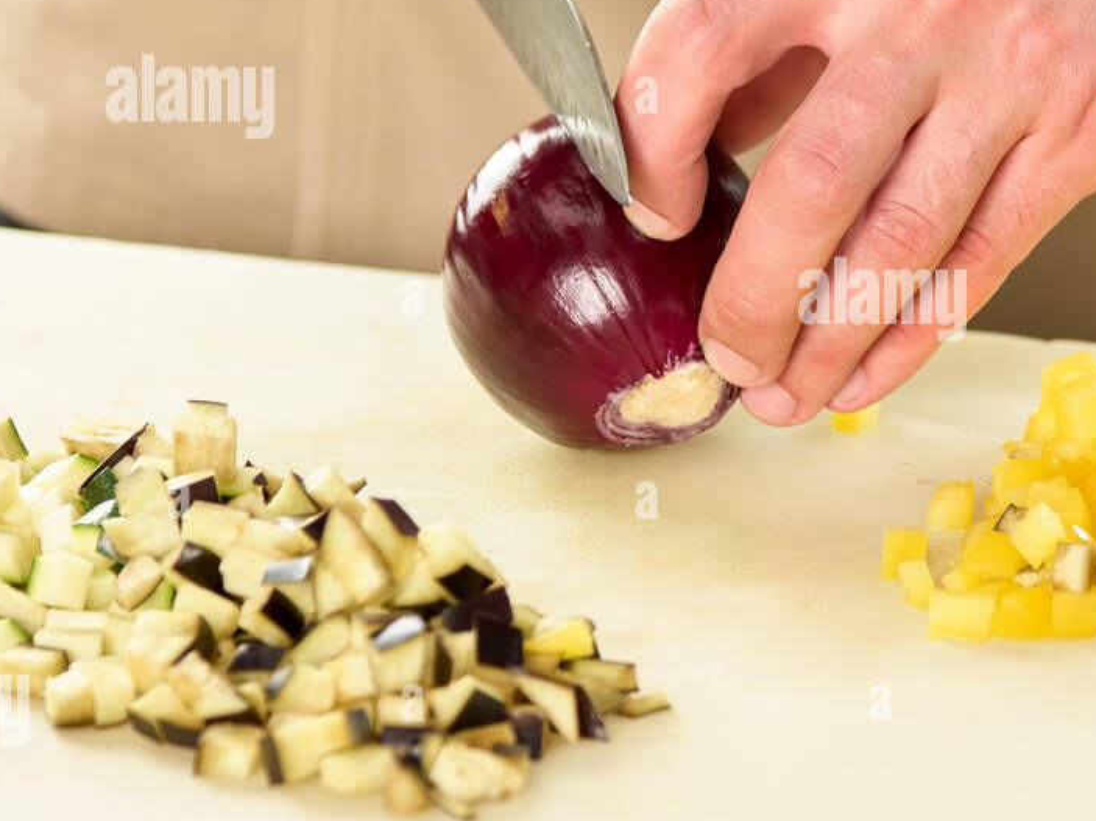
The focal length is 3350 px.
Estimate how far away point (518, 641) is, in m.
0.719
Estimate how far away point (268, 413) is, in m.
0.863
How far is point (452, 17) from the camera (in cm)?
100.8
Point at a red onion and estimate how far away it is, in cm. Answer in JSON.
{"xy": [583, 296], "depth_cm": 79.7}
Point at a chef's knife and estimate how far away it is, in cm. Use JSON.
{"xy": [537, 11], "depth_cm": 83.2}
